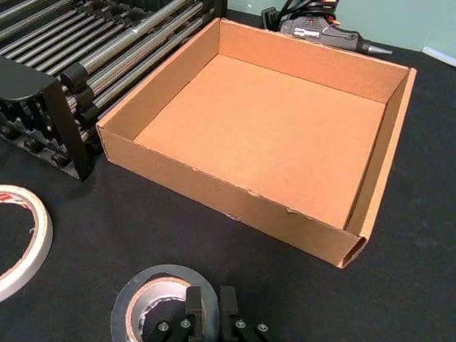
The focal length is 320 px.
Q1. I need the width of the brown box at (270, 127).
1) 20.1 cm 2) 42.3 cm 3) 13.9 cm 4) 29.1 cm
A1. 1) 20.1 cm

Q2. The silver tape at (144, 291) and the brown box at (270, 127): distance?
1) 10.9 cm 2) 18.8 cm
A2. 2) 18.8 cm

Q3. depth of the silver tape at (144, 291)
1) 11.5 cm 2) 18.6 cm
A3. 2) 18.6 cm

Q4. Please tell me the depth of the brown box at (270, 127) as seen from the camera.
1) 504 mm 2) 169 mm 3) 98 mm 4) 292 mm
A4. 4) 292 mm

